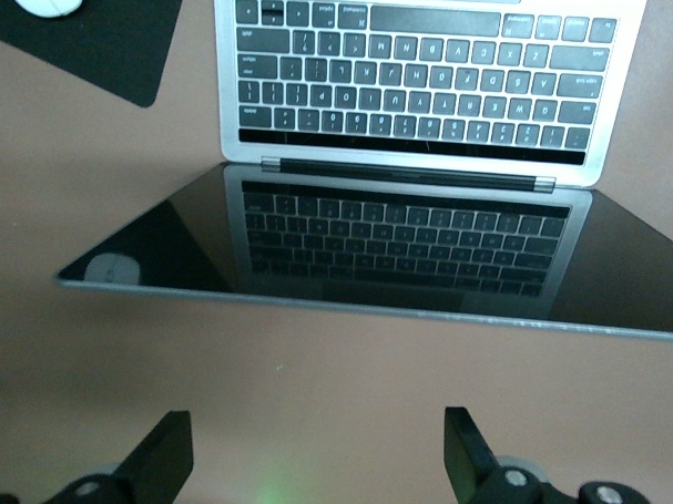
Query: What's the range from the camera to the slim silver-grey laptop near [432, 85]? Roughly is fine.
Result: Approximately 32 centimetres.
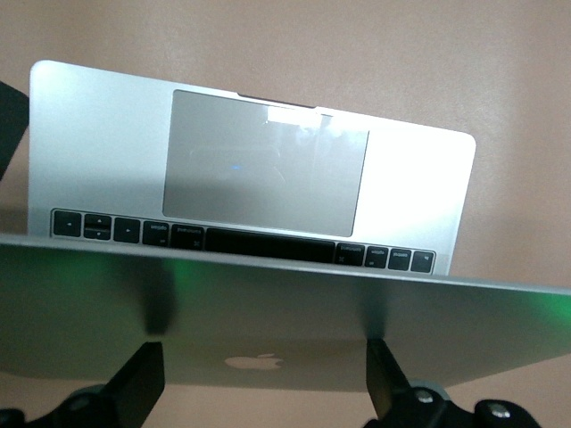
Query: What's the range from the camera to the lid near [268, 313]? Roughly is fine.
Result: Approximately 12 centimetres.
